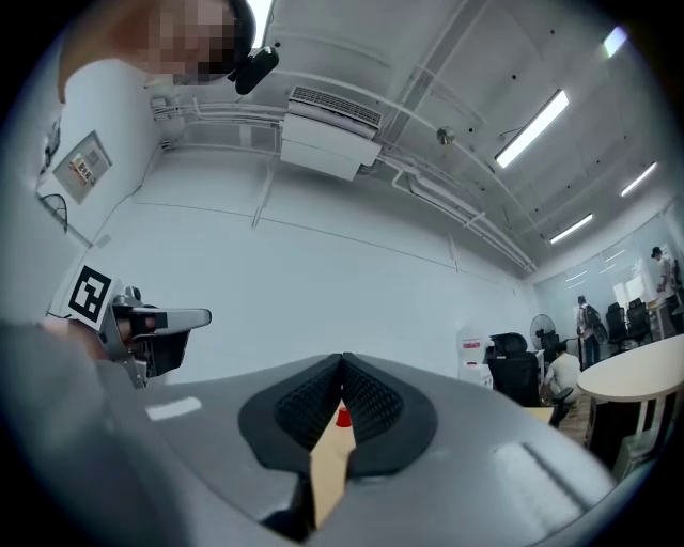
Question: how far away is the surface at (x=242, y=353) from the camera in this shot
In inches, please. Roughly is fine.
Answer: 37 inches.

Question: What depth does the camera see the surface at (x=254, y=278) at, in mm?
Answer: 1165 millimetres.

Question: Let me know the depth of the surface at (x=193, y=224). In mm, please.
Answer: 1128 millimetres.

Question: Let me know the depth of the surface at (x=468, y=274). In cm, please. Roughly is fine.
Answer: 214 centimetres.

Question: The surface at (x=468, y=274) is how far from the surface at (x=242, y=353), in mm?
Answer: 2965 millimetres.

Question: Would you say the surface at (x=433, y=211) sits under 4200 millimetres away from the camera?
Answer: Yes.

